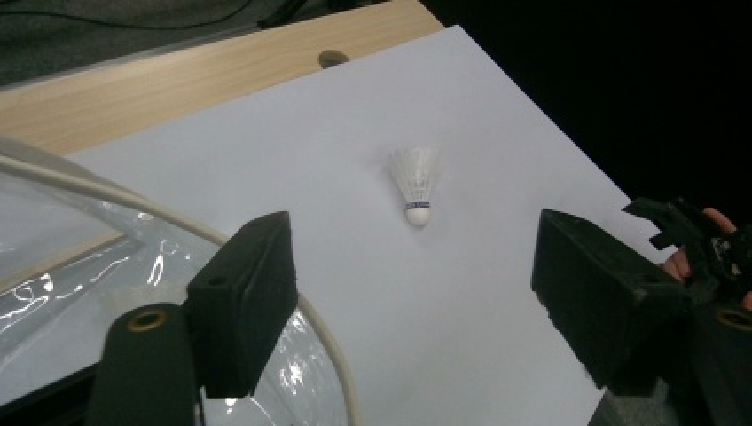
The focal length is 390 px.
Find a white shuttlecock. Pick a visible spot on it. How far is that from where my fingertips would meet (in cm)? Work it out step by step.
Where the fingertips would meet: at (409, 238), depth ≈ 11.4 cm
White shuttlecock: at (414, 162), depth ≈ 40.7 cm
Forward = object depth - fingertip depth = 40.7 - 11.4 = 29.3 cm
Right of the fingertips ≈ 3.0 cm
Down from the fingertips ≈ -6.1 cm
Distance = sqrt(forward^2 + right^2 + down^2) = sqrt(29.3^2 + 3.0^2 + (-6.1)^2) = 30.1 cm
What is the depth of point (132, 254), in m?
0.31
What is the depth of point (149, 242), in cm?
32.1
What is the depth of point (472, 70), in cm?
59.6
